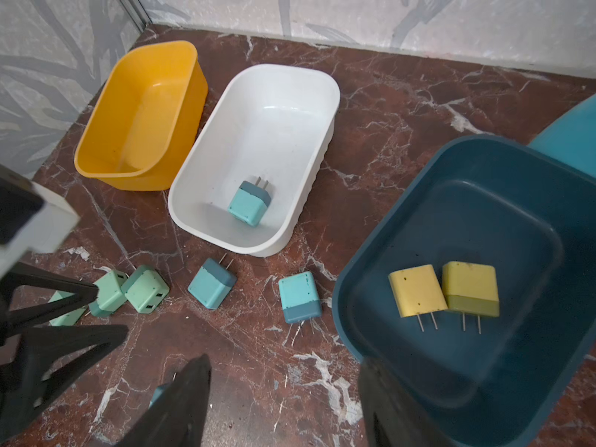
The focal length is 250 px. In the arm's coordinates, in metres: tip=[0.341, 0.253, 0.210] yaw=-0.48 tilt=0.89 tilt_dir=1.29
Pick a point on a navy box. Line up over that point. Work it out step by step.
Navy box: pixel (513, 193)
Where the gripper would land: (326, 350)
Offset right in the image ≈ 0.211 m
Offset up in the image ≈ 0.149 m
Image right, in the arm's axes = (cos(yaw), sin(yaw)) = (cos(-0.48), sin(-0.48)) = (0.887, -0.462)
Image up, in the arm's axes = (-sin(yaw), cos(yaw)) = (0.462, 0.887)
Move = offset right × image right + offset up × image up = 0.211 × (0.887, -0.462) + 0.149 × (0.462, 0.887) = (0.256, 0.035) m
Goal = tip + move = (0.341, 0.253) + (0.256, 0.035) = (0.597, 0.288) m
Distance to move = √(0.256² + 0.035²) = 0.258 m
Already lined up (within 0.02 m)? 0.258 ≥ 0.02, so no
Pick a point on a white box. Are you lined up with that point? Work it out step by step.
White box: pixel (280, 117)
Where the gripper would land: (326, 350)
Offset right in the image ≈ -0.052 m
Offset up in the image ≈ 0.312 m
Image right, in the arm's axes = (cos(yaw), sin(yaw)) = (cos(-0.48), sin(-0.48)) = (0.887, -0.462)
Image up, in the arm's axes = (-sin(yaw), cos(yaw)) = (0.462, 0.887)
Move = offset right × image right + offset up × image up = -0.052 × (0.887, -0.462) + 0.312 × (0.462, 0.887) = (0.098, 0.301) m
Goal = tip + move = (0.341, 0.253) + (0.098, 0.301) = (0.439, 0.554) m
Distance to move = √(0.098² + 0.301²) = 0.317 m
Lined up (within 0.02 m)? 0.317 ≥ 0.02, so no
